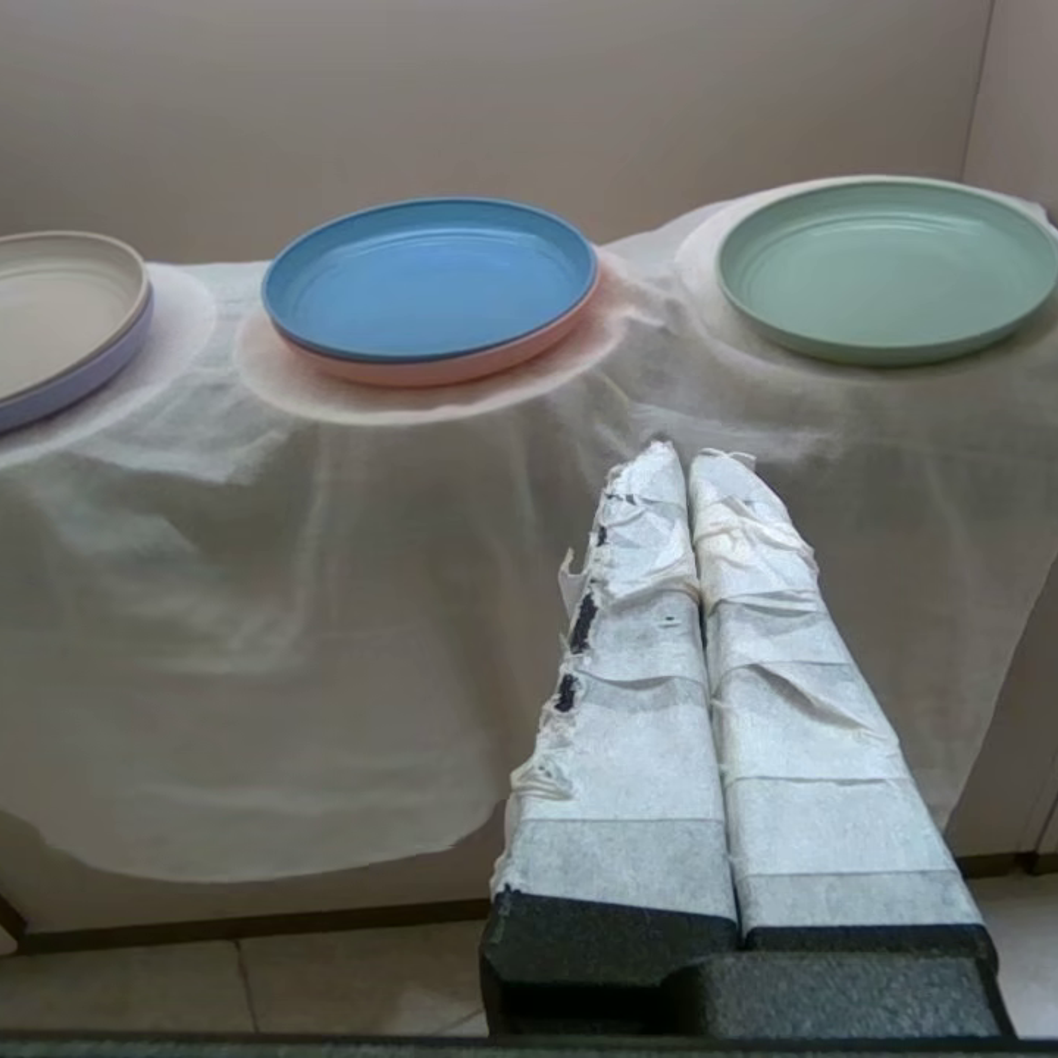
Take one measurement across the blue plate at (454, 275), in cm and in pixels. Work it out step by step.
Physical span ≈ 20.0 cm
Endpoints: (264, 303), (595, 255)
Span in the image = sqrt((595 - 264)^2 + (303 - 255)^2) = 334 px
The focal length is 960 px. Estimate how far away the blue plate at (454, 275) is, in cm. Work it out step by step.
Depth = focal length * physical span / span in the image = 960 * 20.0 / 334 = 57.5 cm
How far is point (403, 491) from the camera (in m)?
0.501
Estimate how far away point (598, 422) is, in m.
0.520
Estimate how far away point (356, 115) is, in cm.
72.8
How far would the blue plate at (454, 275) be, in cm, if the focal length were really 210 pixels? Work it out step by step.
Depth = focal length * physical span / span in the image = 210 * 20.0 / 334 = 12.6 cm
